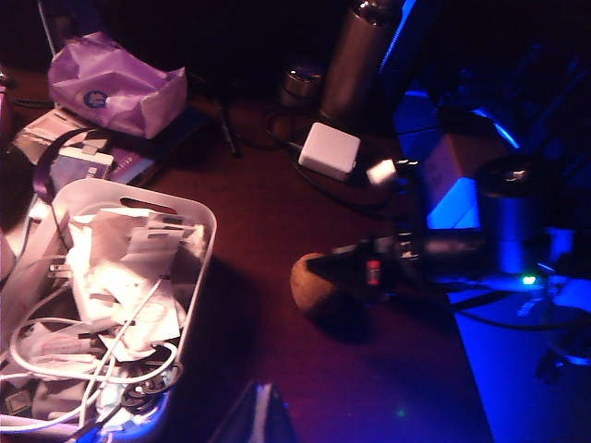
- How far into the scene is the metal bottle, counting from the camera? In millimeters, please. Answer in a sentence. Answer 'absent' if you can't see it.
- The distance from the camera to the metal bottle is 594 mm.
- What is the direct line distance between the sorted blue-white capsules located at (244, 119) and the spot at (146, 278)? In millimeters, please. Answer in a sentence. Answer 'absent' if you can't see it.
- absent
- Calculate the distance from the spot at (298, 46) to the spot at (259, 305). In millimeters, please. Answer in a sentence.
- The distance of the spot at (298, 46) from the spot at (259, 305) is about 427 mm.
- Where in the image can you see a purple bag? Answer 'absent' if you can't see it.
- (115, 88)
